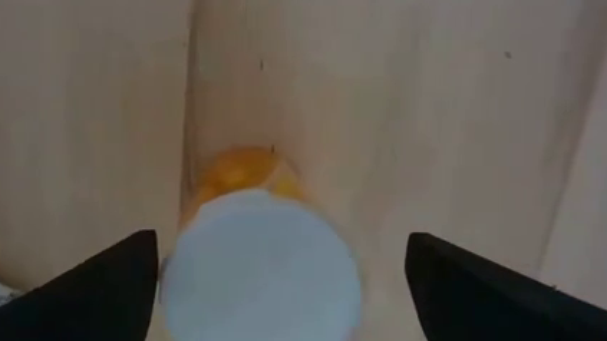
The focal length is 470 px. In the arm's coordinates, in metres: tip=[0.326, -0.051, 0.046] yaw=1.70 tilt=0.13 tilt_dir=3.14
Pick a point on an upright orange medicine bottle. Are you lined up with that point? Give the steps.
Upright orange medicine bottle: at (260, 282)
Spot straight below the gripper: (291, 257)
Gap right in the image ≈ -0.008 m
Gap up in the image ≈ 0.000 m
Image right, in the arm's axes = (cos(yaw), sin(yaw)) = (cos(1.70), sin(1.70)) = (-0.129, 0.992)
Image up, in the arm's axes = (-sin(yaw), cos(yaw)) = (-0.992, -0.129)
Move = gap right * image right + gap up * image up = -0.008 * (-0.129, 0.992) + 0.000 * (-0.992, -0.129) = (0.001, -0.008) m
New position = tip + move = (0.326, -0.051) + (0.001, -0.008) = (0.327, -0.059) m
Length of the move = sqrt(0.001^2 + (-0.008)^2) = 0.008 m
Lined up (within 0.02 m)? 0.008 < 0.02, so yes
